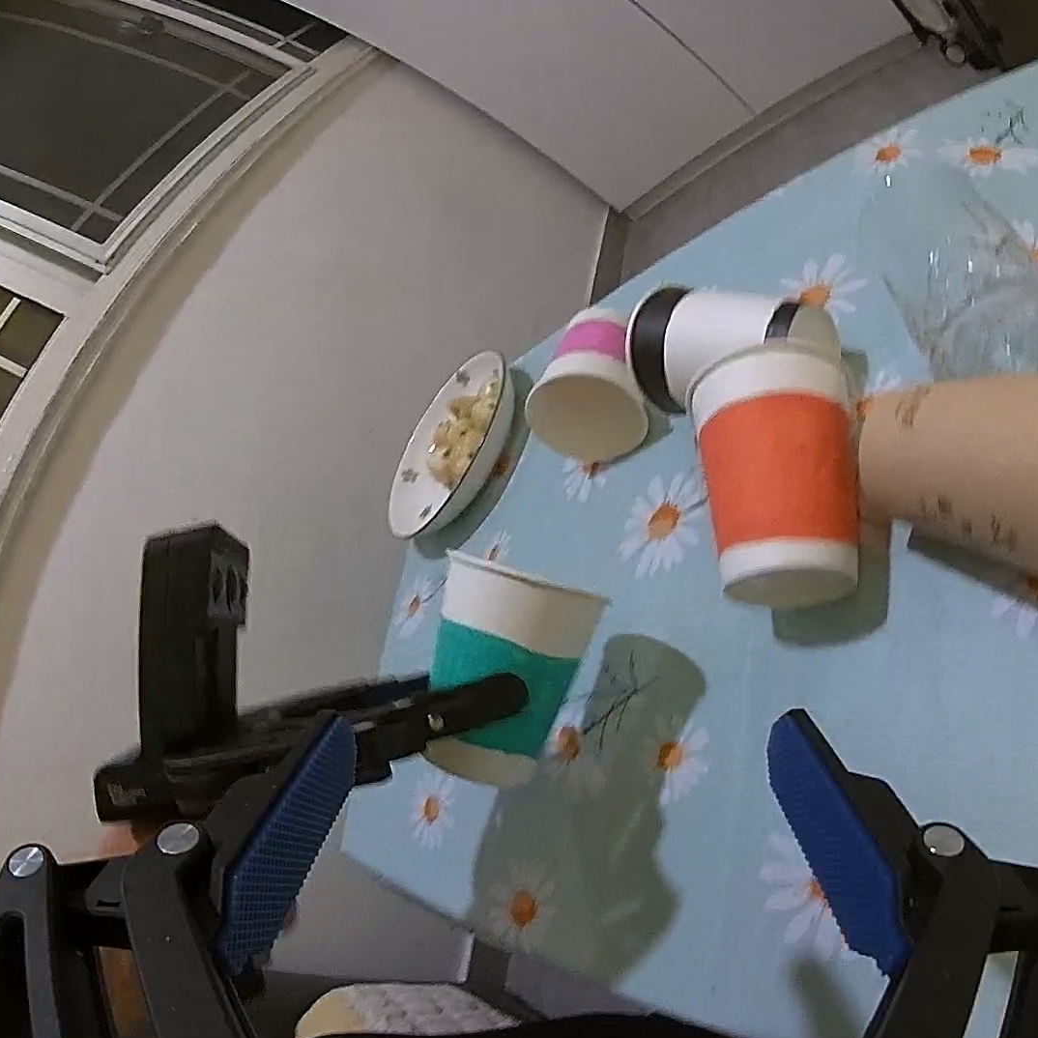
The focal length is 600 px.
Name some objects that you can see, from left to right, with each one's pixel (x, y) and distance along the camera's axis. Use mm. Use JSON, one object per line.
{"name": "white bowl", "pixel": [418, 504], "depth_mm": 605}
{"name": "pink and white cup", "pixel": [587, 405], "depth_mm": 352}
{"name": "black and white cup", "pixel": [677, 334], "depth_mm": 269}
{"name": "orange and white cup", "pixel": [773, 422], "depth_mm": 207}

